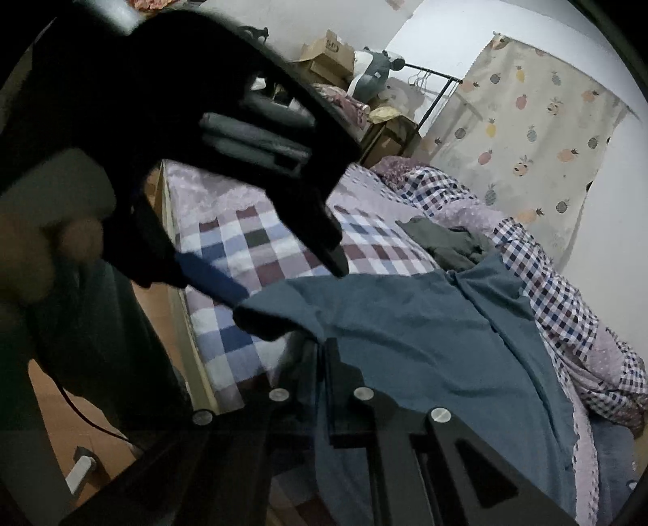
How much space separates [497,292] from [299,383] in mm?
453

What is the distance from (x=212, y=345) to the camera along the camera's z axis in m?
0.161

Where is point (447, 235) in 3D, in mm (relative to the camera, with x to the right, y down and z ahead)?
(277, -98, 483)

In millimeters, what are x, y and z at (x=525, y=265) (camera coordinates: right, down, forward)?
(755, -57, 685)

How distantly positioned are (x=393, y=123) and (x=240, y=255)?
1.520 m

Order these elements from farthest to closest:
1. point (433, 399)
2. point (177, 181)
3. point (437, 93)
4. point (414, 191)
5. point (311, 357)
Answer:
point (437, 93) > point (414, 191) > point (177, 181) > point (433, 399) > point (311, 357)

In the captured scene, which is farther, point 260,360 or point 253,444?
point 260,360

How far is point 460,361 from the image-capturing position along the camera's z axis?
0.191 metres

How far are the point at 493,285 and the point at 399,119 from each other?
4.444 ft

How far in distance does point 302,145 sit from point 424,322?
0.187 meters

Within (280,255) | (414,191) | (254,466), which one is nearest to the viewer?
(254,466)

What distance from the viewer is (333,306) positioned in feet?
0.592

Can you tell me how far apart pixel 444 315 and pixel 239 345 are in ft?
0.631

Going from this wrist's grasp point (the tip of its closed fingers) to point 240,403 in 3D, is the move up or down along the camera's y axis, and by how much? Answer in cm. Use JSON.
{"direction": "down", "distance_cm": 4.0}

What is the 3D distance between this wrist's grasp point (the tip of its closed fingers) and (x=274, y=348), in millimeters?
48

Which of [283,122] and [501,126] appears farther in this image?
[501,126]

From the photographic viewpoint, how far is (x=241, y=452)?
5.4 cm

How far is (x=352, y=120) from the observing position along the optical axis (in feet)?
3.796

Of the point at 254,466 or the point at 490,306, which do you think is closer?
the point at 254,466

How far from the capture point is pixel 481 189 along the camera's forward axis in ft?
3.857

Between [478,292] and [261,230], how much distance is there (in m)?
0.377

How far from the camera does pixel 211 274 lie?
0.119 metres

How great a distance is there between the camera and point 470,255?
17.28 inches

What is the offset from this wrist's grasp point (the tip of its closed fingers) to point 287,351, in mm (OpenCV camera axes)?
(-23, 11, 34)

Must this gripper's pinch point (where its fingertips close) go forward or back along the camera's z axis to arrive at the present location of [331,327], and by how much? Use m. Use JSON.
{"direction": "forward", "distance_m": 0.038}

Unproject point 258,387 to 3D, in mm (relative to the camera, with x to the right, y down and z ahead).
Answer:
(-39, 67, 145)

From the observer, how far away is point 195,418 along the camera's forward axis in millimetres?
64
